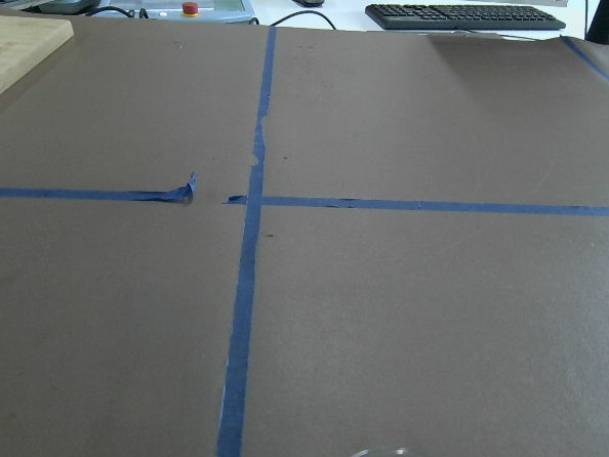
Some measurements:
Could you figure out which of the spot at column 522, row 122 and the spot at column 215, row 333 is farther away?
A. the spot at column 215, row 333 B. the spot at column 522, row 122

B

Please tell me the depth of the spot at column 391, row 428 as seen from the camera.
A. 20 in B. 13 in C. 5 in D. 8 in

D

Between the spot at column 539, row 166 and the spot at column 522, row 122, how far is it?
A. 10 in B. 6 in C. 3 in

C

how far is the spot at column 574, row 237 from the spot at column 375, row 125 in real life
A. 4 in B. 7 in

B

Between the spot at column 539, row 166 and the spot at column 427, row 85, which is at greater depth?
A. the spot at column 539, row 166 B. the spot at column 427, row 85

B

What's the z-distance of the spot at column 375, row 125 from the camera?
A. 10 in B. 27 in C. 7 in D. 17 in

D

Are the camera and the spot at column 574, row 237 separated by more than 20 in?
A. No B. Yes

A

